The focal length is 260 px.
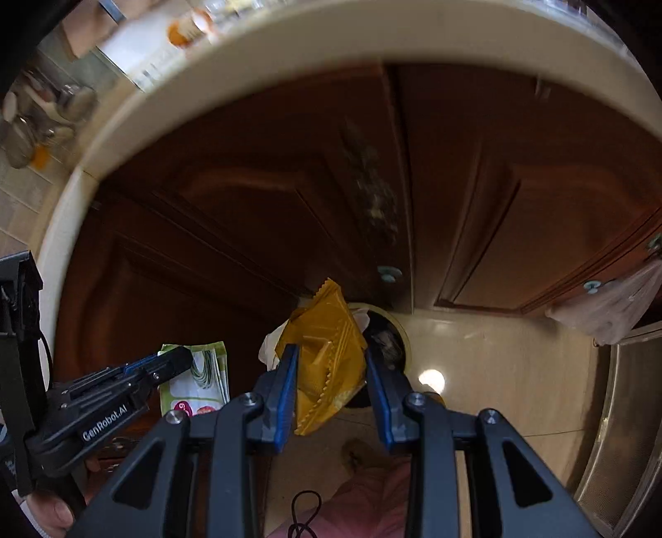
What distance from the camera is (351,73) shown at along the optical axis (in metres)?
0.092

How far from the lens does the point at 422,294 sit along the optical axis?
52.9 cm

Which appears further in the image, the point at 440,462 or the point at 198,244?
the point at 198,244

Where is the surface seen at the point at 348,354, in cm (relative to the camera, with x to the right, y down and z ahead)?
(0.8, 3.2, 11.4)

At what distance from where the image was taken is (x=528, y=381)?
1.817ft

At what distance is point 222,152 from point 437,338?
703 mm

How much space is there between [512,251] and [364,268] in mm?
229

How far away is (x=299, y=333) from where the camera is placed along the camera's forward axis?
126 mm

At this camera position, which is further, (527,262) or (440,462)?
(527,262)

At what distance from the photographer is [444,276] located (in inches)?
15.65

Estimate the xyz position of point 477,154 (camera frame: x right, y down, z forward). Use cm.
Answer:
(9.9, -8.8, 13.5)

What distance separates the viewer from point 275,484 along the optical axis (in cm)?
68.4

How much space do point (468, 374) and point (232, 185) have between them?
0.733 metres

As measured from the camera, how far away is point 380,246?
0.293m

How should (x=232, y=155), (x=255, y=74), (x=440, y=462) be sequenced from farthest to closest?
(x=232, y=155)
(x=255, y=74)
(x=440, y=462)

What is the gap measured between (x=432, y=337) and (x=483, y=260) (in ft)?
1.433

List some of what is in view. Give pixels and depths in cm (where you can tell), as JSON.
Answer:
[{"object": "bin", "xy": [404, 344], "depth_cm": 49.7}, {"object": "thin plastic bag", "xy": [612, 306]}, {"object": "green packet", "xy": [203, 381]}, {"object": "floor", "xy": [497, 364], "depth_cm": 60.6}, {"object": "yellow wrapper", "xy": [327, 360], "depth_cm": 11.0}]

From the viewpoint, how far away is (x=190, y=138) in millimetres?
150
